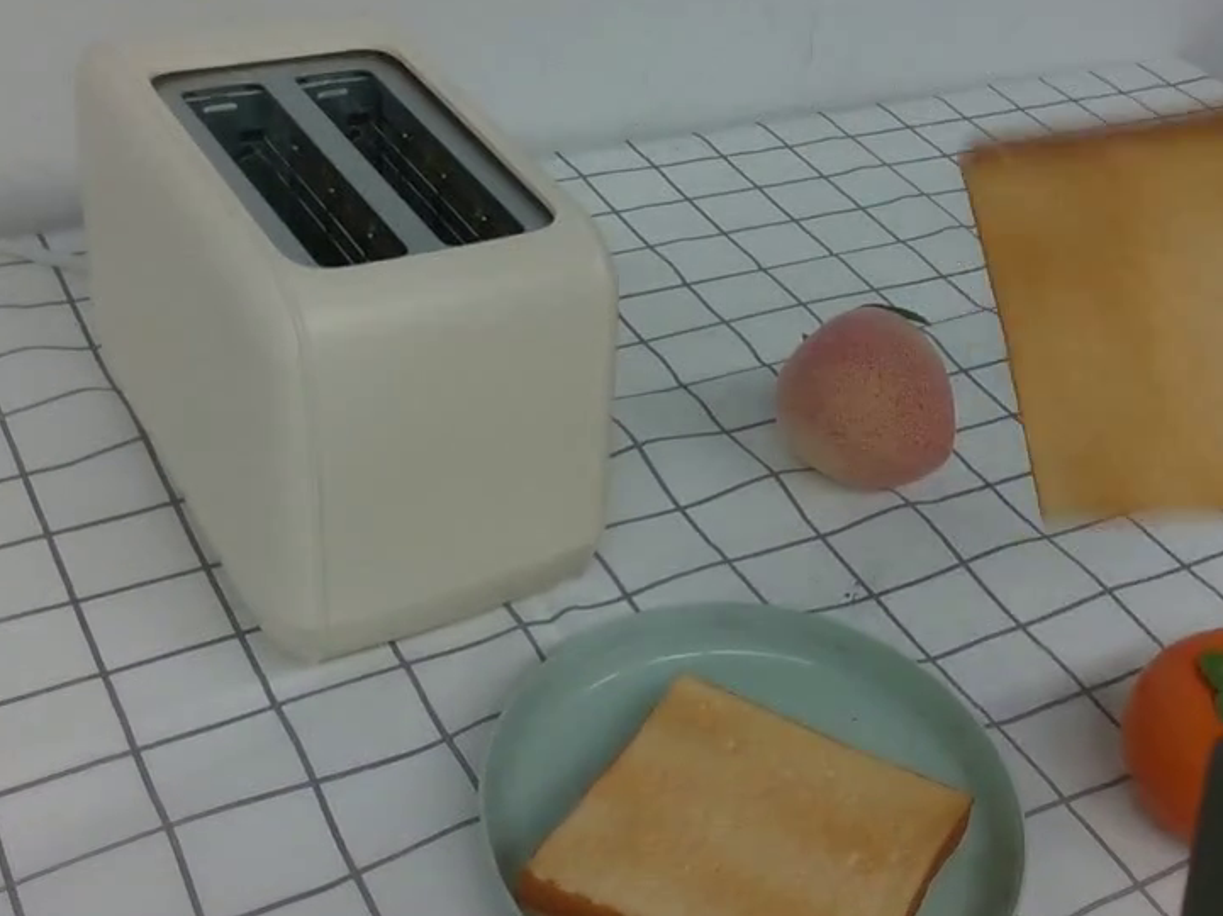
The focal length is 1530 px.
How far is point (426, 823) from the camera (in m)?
0.512
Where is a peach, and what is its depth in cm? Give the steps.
Pixel: (865, 394)
Edges: (839, 314), (891, 489)
Size in the image = √((891 − 839)² + (489 − 314)²) = 183 px
Actual size ≈ 7.9 cm
Distance from the camera = focal length × actual size ÷ size in the image = 1530 × 7.9 ÷ 183 = 66.0 cm
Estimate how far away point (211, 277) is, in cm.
49.4
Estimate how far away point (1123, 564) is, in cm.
67.6
